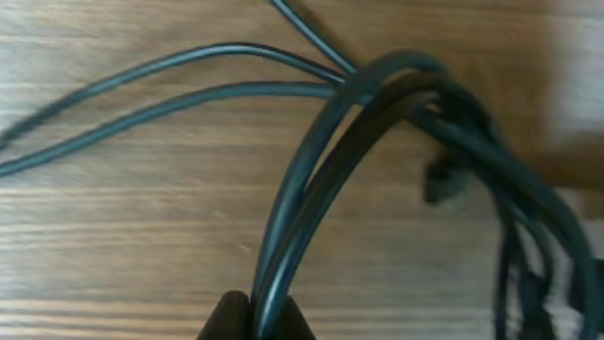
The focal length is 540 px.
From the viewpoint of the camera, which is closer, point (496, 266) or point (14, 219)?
point (14, 219)

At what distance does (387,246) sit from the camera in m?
0.20

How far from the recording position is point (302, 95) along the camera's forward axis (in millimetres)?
187

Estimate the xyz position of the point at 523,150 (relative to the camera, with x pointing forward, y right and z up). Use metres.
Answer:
(0.208, 0.083, 0.008)

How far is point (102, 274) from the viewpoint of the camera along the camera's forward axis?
18.4cm

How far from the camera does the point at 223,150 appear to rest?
18.5 centimetres

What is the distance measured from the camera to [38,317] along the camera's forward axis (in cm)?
18.3

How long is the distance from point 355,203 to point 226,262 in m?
0.05

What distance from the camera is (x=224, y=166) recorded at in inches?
7.33

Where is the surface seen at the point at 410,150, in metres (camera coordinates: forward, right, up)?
(0.199, 0.039, 0.007)

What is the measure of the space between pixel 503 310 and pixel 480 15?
0.374 ft

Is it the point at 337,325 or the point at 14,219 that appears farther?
the point at 337,325

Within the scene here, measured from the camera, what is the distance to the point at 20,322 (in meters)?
0.18

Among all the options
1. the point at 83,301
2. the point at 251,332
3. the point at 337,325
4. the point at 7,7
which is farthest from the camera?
the point at 337,325

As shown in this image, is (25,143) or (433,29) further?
(433,29)

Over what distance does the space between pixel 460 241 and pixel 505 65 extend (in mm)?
67

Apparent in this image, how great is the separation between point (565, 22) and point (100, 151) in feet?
0.57

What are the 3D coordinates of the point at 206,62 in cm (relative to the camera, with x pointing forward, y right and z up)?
(17.8, -3.2, 3.6)

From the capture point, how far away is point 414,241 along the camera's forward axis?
0.677 ft

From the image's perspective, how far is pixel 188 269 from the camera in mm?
191

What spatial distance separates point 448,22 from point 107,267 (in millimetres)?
148

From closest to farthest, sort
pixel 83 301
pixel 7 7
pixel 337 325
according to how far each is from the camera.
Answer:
pixel 7 7, pixel 83 301, pixel 337 325

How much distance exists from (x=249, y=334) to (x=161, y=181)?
11.1 centimetres
